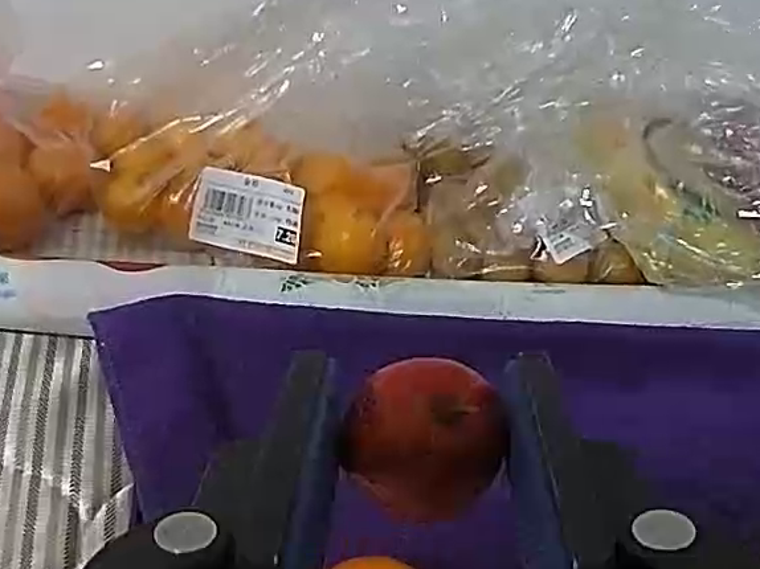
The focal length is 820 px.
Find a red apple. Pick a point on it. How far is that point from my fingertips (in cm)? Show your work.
Where the fingertips would meet: pixel (415, 385), depth ≈ 13.1 cm
Red apple: pixel (425, 436), depth ≈ 10.9 cm
Forward = object depth - fingertip depth = 10.9 - 13.1 = -2.2 cm
Right of the fingertips ≈ 0.1 cm
Down from the fingertips ≈ 0.2 cm
Straight-line distance = √(forward² + right² + down²) = √((-2.2)² + 0.1² + 0.2²) = 2.2 cm
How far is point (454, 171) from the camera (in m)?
0.421
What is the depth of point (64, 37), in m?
0.403
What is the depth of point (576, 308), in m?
0.356
